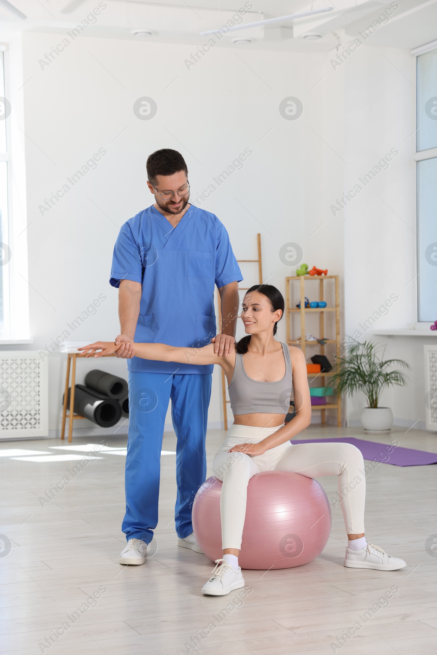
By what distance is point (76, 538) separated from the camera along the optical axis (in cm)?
267

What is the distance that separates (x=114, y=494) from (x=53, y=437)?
79.5 inches

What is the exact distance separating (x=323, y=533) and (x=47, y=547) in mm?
1012

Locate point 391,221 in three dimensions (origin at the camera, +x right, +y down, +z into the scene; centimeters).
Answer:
(144, -88, 583)

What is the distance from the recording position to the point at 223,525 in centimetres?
203

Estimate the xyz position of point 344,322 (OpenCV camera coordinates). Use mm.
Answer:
(1030, -42, 5746)

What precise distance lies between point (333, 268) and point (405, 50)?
6.17 feet

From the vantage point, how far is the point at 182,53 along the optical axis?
559cm

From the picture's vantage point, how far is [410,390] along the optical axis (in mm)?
5570

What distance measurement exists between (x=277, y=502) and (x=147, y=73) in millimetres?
4272

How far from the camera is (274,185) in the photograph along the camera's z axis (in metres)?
5.88

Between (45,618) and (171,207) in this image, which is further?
(171,207)

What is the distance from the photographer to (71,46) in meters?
5.30

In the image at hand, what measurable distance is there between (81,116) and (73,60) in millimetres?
415

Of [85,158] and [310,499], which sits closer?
[310,499]

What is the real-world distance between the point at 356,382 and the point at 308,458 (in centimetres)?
331

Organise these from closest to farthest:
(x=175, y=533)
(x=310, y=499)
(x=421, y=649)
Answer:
(x=421, y=649) → (x=310, y=499) → (x=175, y=533)

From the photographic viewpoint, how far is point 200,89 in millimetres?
5633

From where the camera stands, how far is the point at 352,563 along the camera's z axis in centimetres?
223

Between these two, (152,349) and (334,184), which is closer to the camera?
(152,349)

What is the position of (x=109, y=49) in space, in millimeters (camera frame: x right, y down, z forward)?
(-834, -2135, 5402)

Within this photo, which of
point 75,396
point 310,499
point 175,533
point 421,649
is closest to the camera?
point 421,649

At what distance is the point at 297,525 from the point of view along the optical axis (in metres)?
2.13
